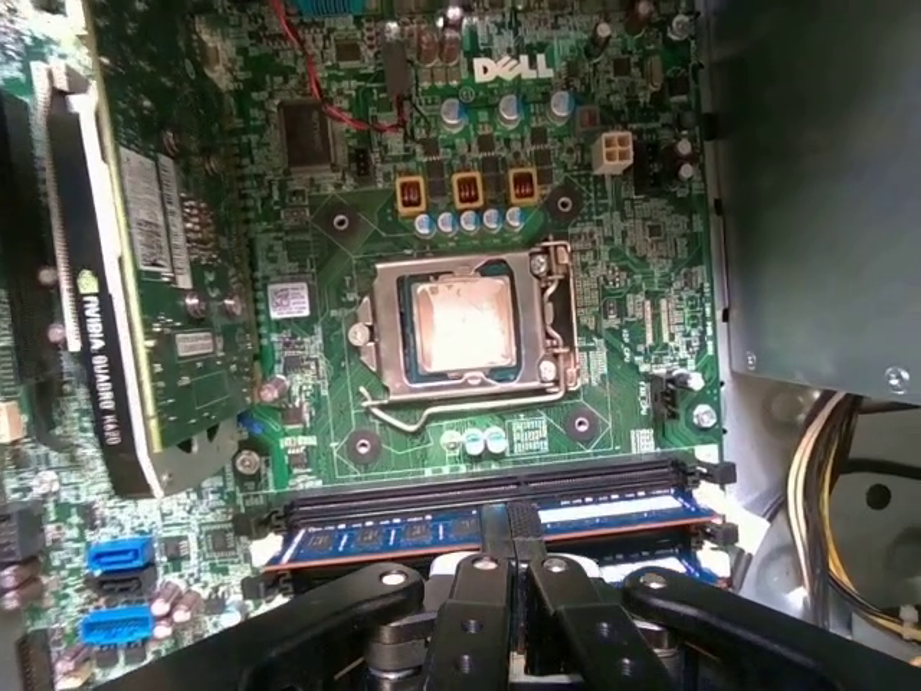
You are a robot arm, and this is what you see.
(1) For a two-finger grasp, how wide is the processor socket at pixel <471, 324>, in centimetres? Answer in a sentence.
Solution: For the processor socket at pixel <471, 324>, the width is 5.1 cm.
